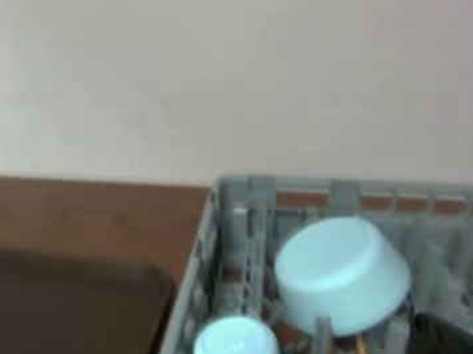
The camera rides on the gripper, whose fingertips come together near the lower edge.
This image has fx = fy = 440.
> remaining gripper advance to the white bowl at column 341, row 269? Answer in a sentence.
The white bowl at column 341, row 269 lies ahead of the gripper tips, along the gripper axis, by 218 millimeters.
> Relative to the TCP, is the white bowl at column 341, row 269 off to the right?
yes
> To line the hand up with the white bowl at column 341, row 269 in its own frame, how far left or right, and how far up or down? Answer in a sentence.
The alignment correction needed for the white bowl at column 341, row 269 in the gripper frame is 122 millimeters right and 129 millimeters down.
